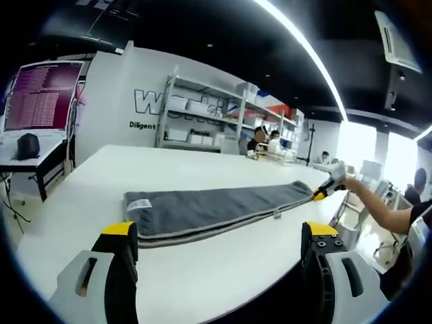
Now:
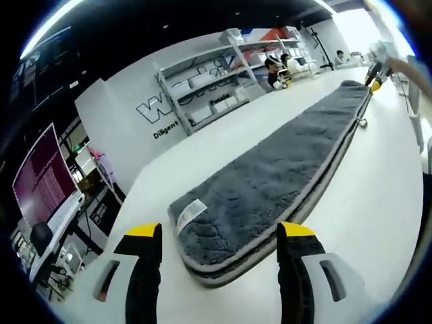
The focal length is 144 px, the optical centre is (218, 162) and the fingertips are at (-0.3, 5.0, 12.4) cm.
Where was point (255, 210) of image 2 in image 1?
[175, 221]
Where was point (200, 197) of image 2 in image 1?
[149, 199]
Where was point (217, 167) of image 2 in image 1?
[164, 187]
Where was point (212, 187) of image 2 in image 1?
[158, 198]
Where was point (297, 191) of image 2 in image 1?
[202, 225]
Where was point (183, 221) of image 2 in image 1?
[134, 206]
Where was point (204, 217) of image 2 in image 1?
[147, 210]
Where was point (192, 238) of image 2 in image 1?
[137, 217]
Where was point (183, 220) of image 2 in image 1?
[135, 205]
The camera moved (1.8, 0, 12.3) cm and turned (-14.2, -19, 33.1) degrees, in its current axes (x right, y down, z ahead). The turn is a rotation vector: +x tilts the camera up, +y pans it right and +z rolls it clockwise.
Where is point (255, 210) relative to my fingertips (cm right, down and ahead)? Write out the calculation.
In image 1: (175, 221)
Lens distortion: too large to triangulate
Depth by eye ≈ 14.6 cm
Right of the camera ≈ 4.0 cm
Down from the camera ≈ 5.2 cm
Offset = (right, down, depth) - fingertips = (4.0, 5.2, 14.6) - (-0.3, 5.0, 12.4) = (4.3, 0.2, 2.2) cm
Between the fingers? no
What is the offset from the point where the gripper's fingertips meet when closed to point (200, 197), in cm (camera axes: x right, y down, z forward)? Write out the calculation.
In image 1: (149, 199)
Lens distortion: too large to triangulate
Depth by eye ≈ 21.1 cm
Right of the camera ≈ -2.7 cm
Down from the camera ≈ 5.3 cm
Offset = (right, down, depth) - fingertips = (-2.7, 5.3, 21.1) - (-0.3, 5.0, 12.4) = (-2.4, 0.3, 8.7) cm
Between the fingers? no
